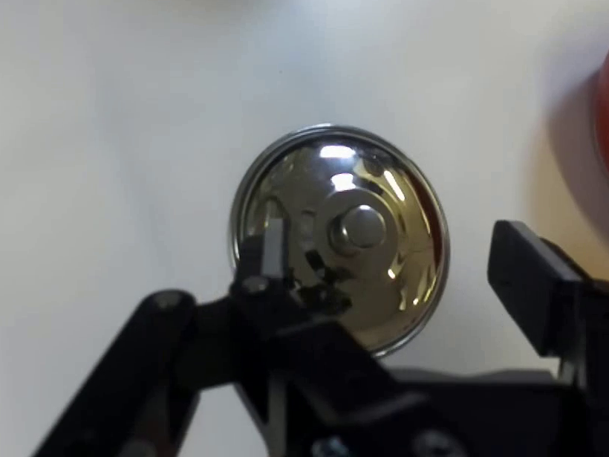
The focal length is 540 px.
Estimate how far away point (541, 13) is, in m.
0.279
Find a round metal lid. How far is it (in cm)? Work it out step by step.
Pixel: (330, 179)
Endpoints: (252, 165), (442, 287)
Size in the image = sqrt((442 - 252)^2 + (287 - 165)^2) = 226 px
Real size: about 8.5 cm
Depth = focal length * real size / size in the image = 540 * 8.5 / 226 = 20.3 cm
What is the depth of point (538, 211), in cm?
24.8
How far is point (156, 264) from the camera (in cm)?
19.7
